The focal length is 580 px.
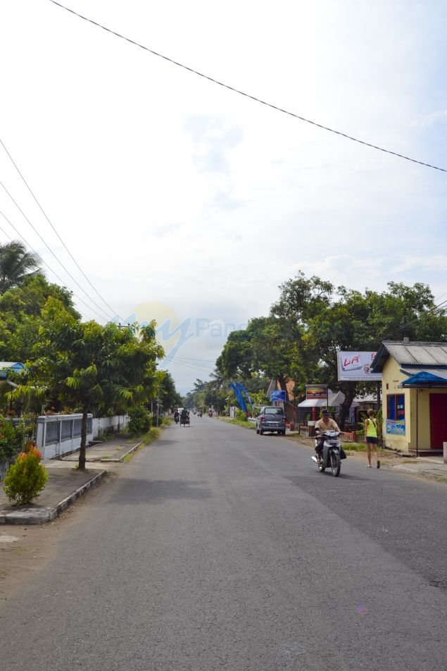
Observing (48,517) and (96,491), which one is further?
(96,491)

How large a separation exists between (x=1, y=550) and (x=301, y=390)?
40668 millimetres

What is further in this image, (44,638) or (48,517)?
(48,517)

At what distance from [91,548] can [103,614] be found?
2.54 metres

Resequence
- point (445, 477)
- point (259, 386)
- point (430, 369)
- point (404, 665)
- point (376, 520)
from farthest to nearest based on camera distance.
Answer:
point (259, 386) > point (430, 369) > point (445, 477) > point (376, 520) > point (404, 665)

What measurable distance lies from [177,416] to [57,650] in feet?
205

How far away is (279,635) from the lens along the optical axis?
14.3 ft

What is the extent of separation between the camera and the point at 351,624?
4621mm

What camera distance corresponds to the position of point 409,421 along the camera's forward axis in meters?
23.3

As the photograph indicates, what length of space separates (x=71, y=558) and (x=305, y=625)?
3.35 m

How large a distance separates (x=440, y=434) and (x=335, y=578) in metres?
19.1

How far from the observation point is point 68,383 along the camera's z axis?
47.8 feet

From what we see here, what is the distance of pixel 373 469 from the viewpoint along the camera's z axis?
1752 cm

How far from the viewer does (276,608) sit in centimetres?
498

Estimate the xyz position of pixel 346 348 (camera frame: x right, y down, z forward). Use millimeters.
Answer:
(8267, 874, 38906)

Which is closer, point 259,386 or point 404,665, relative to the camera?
point 404,665

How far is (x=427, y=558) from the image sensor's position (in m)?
6.72

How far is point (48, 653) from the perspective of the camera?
4086 mm

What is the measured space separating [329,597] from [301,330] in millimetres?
36484

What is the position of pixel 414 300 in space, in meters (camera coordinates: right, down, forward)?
(13.06, -2.38, 39.53)

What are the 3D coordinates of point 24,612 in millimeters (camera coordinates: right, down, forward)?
(-1695, 2359, 4949)

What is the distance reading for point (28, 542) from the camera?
7.75 meters

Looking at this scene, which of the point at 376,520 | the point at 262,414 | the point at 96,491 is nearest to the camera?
the point at 376,520
